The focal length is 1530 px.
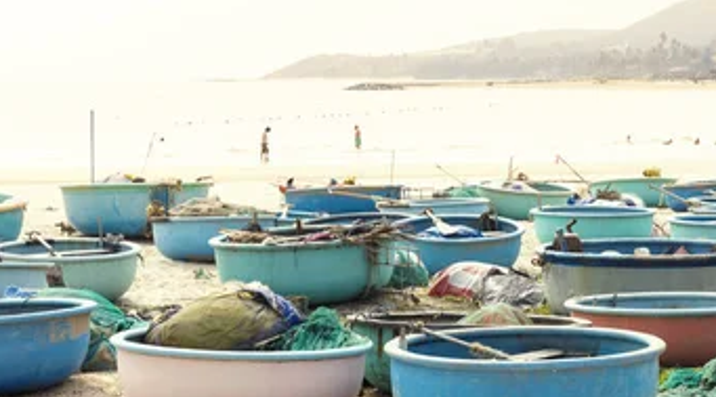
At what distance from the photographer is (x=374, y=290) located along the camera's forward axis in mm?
15293

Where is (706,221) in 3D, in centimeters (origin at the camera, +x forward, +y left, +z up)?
(1810, -406, -27)

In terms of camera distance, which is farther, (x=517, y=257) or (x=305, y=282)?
(x=517, y=257)

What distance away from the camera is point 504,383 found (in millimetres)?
8199

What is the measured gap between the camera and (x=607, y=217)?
59.7 ft

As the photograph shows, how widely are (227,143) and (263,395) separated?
5887cm

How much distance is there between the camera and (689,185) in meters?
26.1

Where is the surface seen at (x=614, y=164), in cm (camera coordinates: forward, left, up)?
(4508, -746, 98)

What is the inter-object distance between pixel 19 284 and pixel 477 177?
88.3 ft

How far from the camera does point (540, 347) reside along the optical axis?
31.2 ft

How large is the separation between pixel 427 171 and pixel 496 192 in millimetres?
19436

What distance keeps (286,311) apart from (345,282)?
5.00 m

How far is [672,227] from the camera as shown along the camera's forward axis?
17839 millimetres

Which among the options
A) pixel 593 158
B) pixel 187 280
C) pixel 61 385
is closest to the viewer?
pixel 61 385

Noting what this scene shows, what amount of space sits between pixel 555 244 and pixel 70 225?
9.87m

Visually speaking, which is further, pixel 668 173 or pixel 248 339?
pixel 668 173

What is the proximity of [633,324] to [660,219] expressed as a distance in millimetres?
13771

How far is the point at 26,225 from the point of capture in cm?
2480

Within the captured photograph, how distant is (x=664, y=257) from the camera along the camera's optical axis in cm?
1293

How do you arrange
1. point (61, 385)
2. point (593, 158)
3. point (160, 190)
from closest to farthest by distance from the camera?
point (61, 385)
point (160, 190)
point (593, 158)

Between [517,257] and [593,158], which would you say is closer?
[517,257]

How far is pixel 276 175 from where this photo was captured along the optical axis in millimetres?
41720

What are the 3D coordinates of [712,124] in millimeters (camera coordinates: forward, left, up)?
(76901, -17570, 3646)
